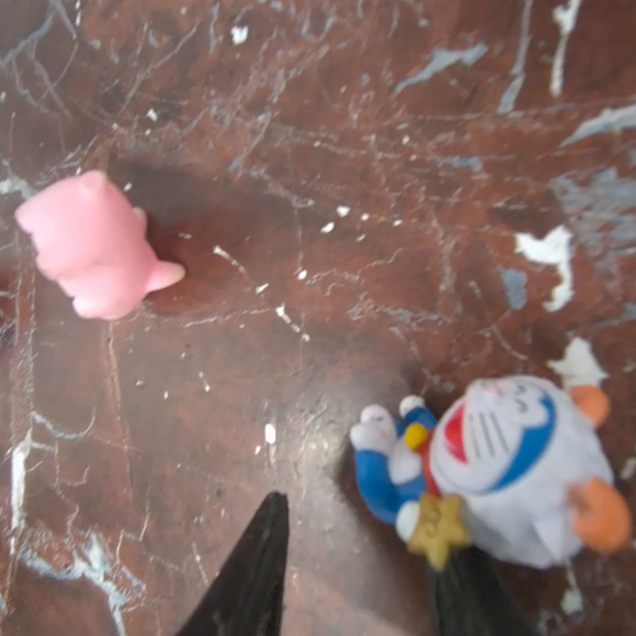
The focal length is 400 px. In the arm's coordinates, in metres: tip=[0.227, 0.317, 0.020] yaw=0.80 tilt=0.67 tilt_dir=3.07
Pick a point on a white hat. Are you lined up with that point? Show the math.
White hat: at (533, 518)
Where the gripper would land if lowered vertically: (368, 490)
Offset right in the image ~ 0.041 m
Offset up in the image ~ 0.014 m (as if seen from straight overhead; perspective puts the point's pixel below the landing spot)
Image right, in the arm's axes = (cos(yaw), sin(yaw)) = (cos(0.80), sin(0.80)) = (0.697, 0.717)
Image up, in the arm's axes = (-sin(yaw), cos(yaw)) = (-0.717, 0.697)
Move = offset right * image right + offset up * image up = 0.041 * (0.697, 0.717) + 0.014 * (-0.717, 0.697) = (0.019, 0.039) m
Target = tip + move = (0.227, 0.317) + (0.019, 0.039) = (0.246, 0.356) m
Distance to move = sqrt(0.019**2 + 0.039**2) = 0.043 m
Lined up (within 0.02 m)? 0.043 >= 0.02, so no
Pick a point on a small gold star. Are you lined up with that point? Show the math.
Small gold star: at (438, 527)
Where the gripper would land if lowered vertically: (368, 490)
Offset right in the image ~ 0.023 m
Offset up in the image ~ 0.006 m (as if seen from straight overhead; perspective puts the point's pixel below the landing spot)
Image right, in the arm's axes = (cos(yaw), sin(yaw)) = (cos(0.80), sin(0.80)) = (0.697, 0.717)
Image up, in the arm's axes = (-sin(yaw), cos(yaw)) = (-0.717, 0.697)
Move = offset right * image right + offset up * image up = 0.023 * (0.697, 0.717) + 0.006 * (-0.717, 0.697) = (0.012, 0.021) m
Target = tip + move = (0.227, 0.317) + (0.012, 0.021) = (0.239, 0.338) m
Distance to move = sqrt(0.012**2 + 0.021**2) = 0.024 m
Lined up (within 0.02 m)? 0.024 >= 0.02, so no
